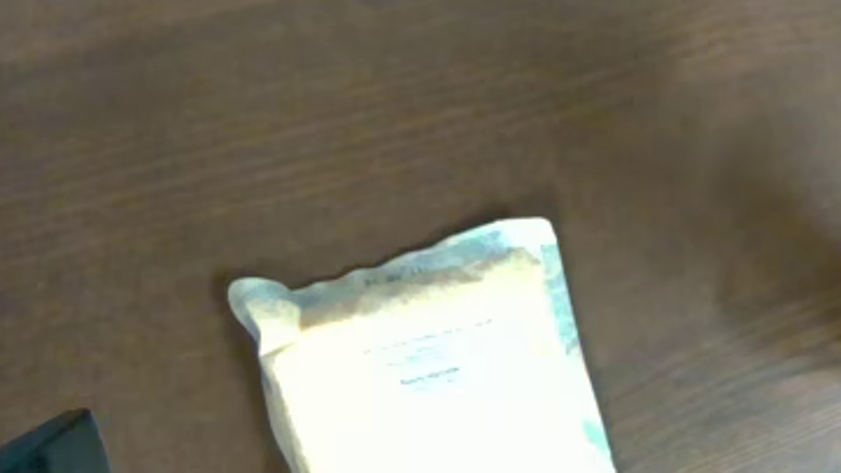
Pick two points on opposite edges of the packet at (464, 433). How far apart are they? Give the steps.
Physical size ≈ 13.3 cm
Opposite edges: (295, 472), (595, 404)
Size in the image = sqrt((595 - 295)^2 + (472 - 404)^2) = 308 px
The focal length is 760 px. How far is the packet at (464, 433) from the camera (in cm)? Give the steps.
Depth = focal length * physical size / size in the image = 760 * 13.3 / 308 = 32.8 cm
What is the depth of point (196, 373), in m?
0.33
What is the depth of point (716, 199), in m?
0.39
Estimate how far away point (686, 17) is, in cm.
42.0
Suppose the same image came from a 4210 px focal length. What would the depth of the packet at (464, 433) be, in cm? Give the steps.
Depth = focal length * physical size / size in the image = 4210 * 13.3 / 308 = 181.8 cm
